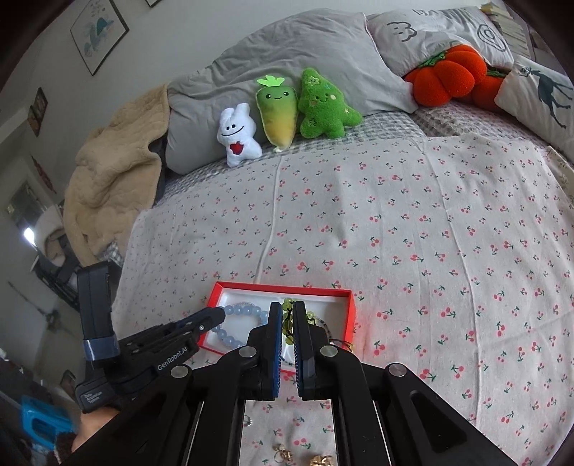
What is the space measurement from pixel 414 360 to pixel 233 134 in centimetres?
63.9

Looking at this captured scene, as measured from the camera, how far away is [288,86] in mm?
481

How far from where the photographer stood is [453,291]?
20.8 cm

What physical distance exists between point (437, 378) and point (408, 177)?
0.993 ft

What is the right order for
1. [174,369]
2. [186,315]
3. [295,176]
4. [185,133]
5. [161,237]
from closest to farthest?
[174,369]
[186,315]
[295,176]
[161,237]
[185,133]

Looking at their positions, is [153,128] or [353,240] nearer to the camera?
[353,240]

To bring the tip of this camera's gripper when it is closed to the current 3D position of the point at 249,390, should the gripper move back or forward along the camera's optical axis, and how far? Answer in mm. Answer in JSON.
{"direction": "back", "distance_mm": 65}

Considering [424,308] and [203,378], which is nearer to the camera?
[203,378]

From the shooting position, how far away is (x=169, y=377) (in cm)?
5.9

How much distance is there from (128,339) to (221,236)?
287mm

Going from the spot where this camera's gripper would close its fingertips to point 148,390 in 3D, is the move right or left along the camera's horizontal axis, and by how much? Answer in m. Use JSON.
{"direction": "left", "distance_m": 0.048}

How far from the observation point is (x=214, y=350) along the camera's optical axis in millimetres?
230

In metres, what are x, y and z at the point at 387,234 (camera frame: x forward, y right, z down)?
(0.298, 0.144, -0.025)

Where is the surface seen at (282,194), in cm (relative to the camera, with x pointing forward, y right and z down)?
(40.7, -1.2, -10.8)

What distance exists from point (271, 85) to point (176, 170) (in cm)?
51.0

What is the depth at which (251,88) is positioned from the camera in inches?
21.22

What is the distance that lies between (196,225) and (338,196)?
0.324m

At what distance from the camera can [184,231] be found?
1.612 ft

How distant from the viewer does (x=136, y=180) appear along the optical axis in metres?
0.709

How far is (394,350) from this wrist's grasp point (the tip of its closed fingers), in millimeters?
156

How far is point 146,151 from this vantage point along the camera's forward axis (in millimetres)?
615

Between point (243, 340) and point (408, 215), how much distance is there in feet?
0.957

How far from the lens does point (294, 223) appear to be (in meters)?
0.375

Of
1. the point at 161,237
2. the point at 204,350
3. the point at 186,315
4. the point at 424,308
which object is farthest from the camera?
the point at 161,237

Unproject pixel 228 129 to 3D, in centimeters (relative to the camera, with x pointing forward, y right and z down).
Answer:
(54.4, -17.0, -35.0)

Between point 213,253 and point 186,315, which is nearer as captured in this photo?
point 186,315

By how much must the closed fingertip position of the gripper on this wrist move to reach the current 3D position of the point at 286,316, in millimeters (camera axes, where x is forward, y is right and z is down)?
(-5, -2, 1)
